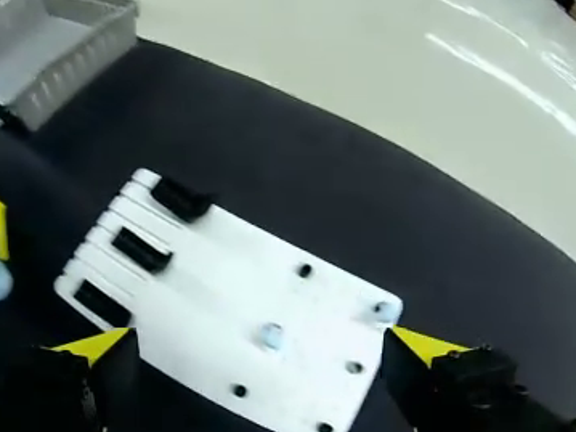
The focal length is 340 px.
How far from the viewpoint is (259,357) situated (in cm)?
26.9

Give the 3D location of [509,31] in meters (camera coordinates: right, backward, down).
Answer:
(2.144, -2.378, -1.751)

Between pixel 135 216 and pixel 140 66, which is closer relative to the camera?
pixel 135 216

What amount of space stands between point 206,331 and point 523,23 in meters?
4.207

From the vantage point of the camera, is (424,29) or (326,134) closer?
(326,134)

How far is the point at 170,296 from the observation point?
280mm

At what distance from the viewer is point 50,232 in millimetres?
289

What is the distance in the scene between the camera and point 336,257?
32.3 cm

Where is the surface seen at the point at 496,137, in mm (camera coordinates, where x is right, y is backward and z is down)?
(1158, -1589, -431)

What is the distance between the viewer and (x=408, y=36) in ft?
6.297

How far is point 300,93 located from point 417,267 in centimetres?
133.6

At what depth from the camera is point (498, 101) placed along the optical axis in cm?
174.7

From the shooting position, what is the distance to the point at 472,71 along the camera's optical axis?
6.082 ft

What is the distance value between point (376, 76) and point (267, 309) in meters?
1.669

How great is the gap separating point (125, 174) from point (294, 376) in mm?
263

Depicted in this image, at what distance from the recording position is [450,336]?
0.302 metres

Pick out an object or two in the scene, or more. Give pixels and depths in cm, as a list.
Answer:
- board [180,281]: 28.7 cm

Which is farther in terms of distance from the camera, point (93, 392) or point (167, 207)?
point (167, 207)
